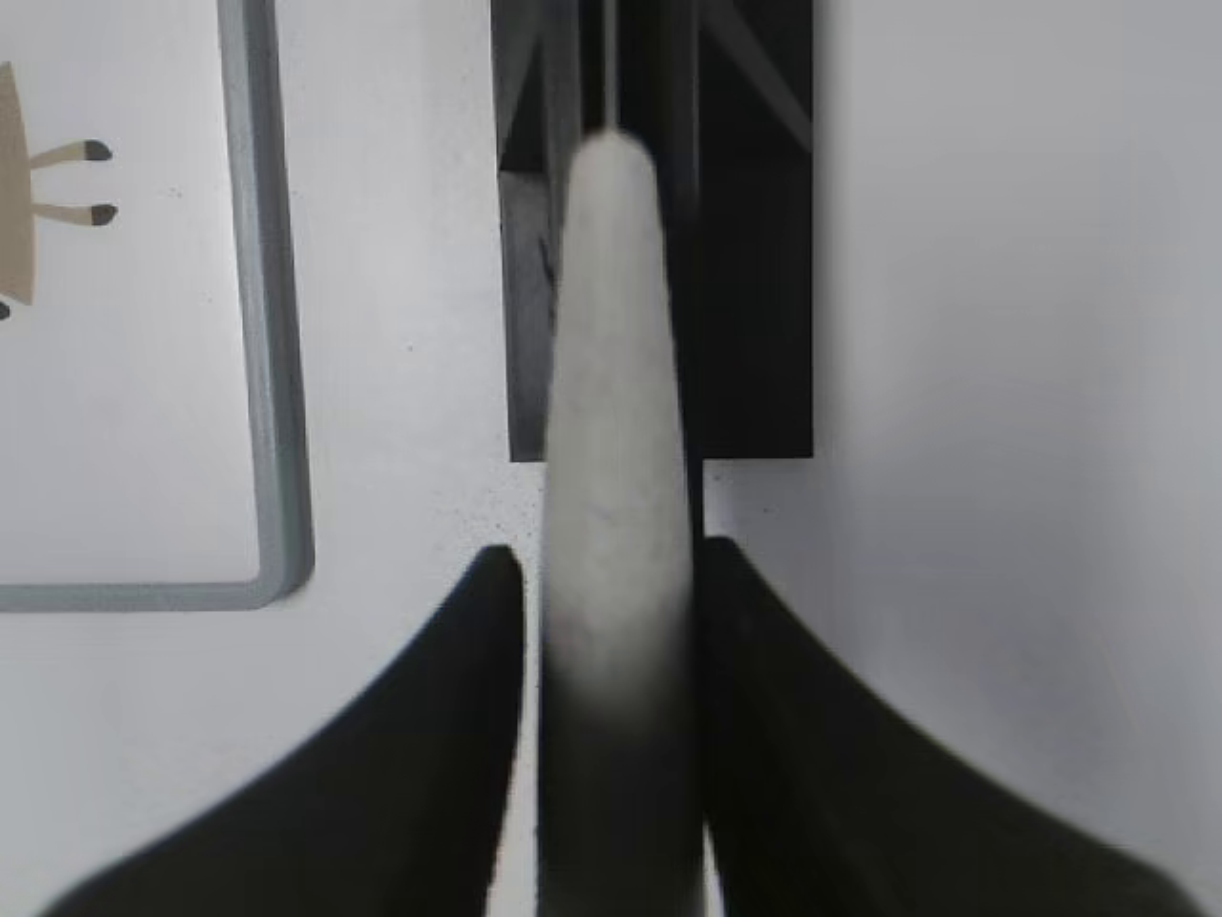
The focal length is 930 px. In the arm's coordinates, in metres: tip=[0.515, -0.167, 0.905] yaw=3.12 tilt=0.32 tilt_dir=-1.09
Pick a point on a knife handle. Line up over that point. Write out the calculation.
Knife handle: pixel (615, 476)
Going straight down, the gripper lands at: (605, 620)
Error right in the picture ≈ 0.004 m
Error up in the picture ≈ 0.023 m
Picture right, in the arm's axes = (cos(yaw), sin(yaw)) = (cos(3.12), sin(3.12)) = (-1.000, 0.022)
Picture up, in the arm's axes = (-sin(yaw), cos(yaw)) = (-0.022, -1.000)
Move = error right · picture right + error up · picture up = 0.004 · (-1.000, 0.022) + 0.023 · (-0.022, -1.000) = (-0.005, -0.023) m
Target = tip + move = (0.515, -0.167) + (-0.005, -0.023) = (0.510, -0.190) m
Distance to move = √((-0.005)² + (-0.023)²) = 0.024 m
Lined up before moving (within 0.02 m)? 0.024 ≥ 0.02, so no
